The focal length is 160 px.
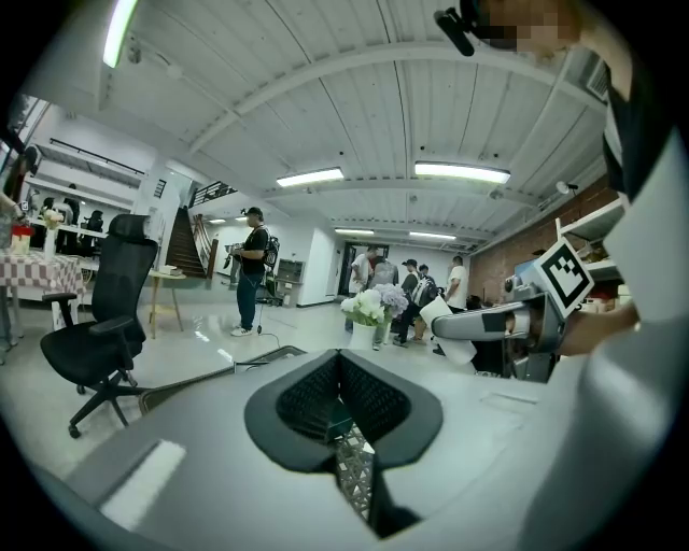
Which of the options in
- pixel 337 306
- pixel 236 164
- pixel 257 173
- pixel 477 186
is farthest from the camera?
pixel 337 306

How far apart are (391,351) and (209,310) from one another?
3.26 meters

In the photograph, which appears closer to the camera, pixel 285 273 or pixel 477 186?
pixel 477 186

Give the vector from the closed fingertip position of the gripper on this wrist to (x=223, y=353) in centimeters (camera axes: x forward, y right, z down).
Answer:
(132.0, -126.4, 82.9)

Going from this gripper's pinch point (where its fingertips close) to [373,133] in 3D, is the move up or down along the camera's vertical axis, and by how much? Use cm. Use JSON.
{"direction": "up", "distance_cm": 184.0}

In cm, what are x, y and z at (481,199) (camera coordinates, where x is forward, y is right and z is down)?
(234.3, 269.9, -138.3)

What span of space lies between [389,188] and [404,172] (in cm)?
37.7

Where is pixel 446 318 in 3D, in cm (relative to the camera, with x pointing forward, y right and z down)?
(15.5, 11.6, 5.0)

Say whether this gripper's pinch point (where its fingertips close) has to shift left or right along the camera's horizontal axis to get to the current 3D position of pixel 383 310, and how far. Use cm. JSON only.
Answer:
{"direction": "right", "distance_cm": 12.0}

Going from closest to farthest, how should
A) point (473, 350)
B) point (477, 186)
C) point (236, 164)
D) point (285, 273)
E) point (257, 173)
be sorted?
point (473, 350) → point (477, 186) → point (236, 164) → point (257, 173) → point (285, 273)

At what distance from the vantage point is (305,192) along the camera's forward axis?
3139 mm

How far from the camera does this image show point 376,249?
301.8 centimetres

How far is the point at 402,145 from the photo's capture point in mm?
1786

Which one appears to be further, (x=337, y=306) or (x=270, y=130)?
(x=337, y=306)

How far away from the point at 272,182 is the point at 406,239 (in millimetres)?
4030

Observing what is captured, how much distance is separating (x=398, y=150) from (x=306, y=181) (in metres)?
1.48

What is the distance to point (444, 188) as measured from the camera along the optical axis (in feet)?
7.32

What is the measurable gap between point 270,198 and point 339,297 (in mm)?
4017

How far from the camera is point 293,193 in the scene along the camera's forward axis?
10.969 ft

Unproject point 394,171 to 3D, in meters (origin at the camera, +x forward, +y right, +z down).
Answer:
(2.366, 0.913, -1.674)

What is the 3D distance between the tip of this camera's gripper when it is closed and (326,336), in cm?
280.4

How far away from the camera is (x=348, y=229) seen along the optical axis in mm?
4712

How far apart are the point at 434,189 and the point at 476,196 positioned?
751 millimetres

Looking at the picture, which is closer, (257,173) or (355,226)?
(257,173)

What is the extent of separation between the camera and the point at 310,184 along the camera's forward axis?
312.4cm

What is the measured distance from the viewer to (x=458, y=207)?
287.3 cm

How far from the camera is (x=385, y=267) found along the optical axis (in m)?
2.42
